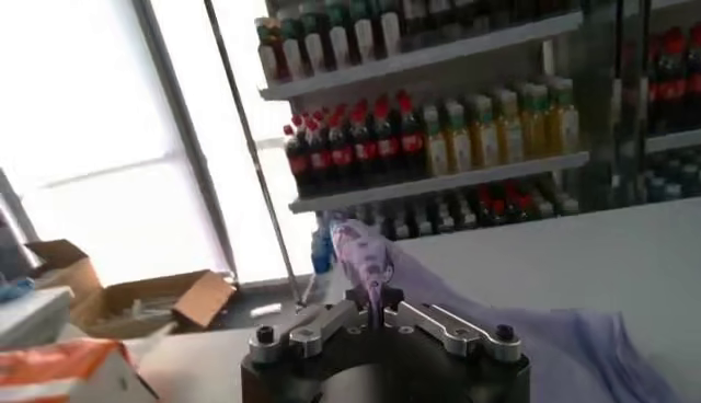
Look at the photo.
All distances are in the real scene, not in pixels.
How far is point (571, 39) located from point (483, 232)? Going straight from point (571, 39) to point (483, 232) covers 86.3 centimetres.
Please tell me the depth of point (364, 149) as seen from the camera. The camera is separated from point (364, 149) by 107.7 centimetres.
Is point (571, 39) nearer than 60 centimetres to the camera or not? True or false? false
